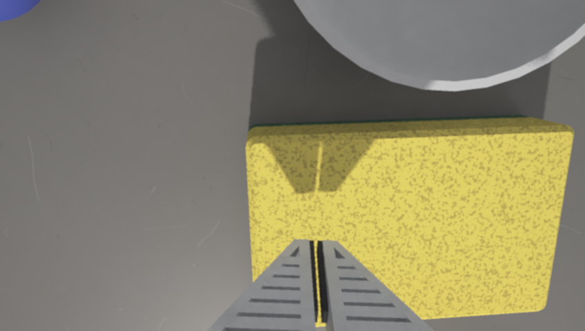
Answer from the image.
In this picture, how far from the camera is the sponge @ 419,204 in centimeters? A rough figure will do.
14

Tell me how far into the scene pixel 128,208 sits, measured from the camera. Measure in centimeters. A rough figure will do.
16

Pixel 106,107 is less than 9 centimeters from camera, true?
no

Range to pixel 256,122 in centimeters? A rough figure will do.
16

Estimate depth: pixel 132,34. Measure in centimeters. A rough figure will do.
14

